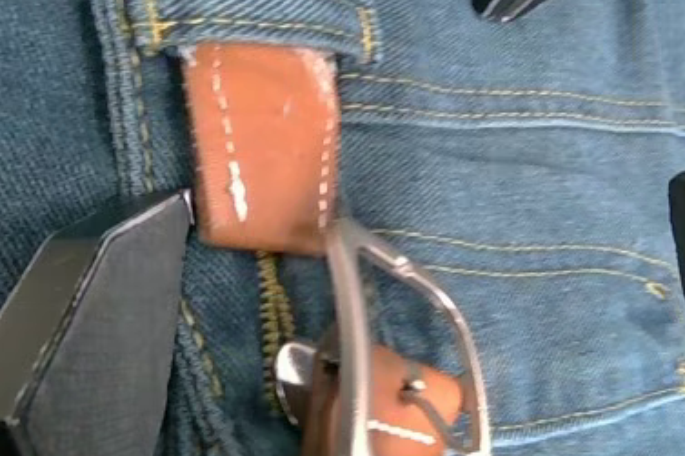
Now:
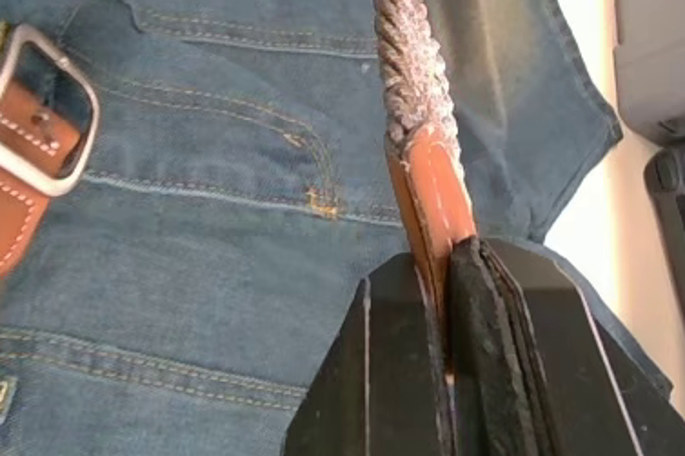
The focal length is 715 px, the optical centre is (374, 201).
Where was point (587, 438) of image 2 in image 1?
on the gripper
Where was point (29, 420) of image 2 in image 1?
out of view
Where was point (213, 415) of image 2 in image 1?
out of view
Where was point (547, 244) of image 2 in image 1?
out of view
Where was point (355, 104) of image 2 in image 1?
out of view
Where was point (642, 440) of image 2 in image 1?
on the gripper
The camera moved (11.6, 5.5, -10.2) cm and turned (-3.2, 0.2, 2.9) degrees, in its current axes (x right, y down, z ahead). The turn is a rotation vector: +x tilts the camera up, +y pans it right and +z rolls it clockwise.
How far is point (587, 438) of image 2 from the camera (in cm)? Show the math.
Same point in image 1: it moves with the camera, so can't triangulate
Depth by eye ≈ 6.0 cm
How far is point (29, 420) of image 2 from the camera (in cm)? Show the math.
Same point in image 1: out of view, so can't triangulate
Depth by eye ≈ 21.6 cm
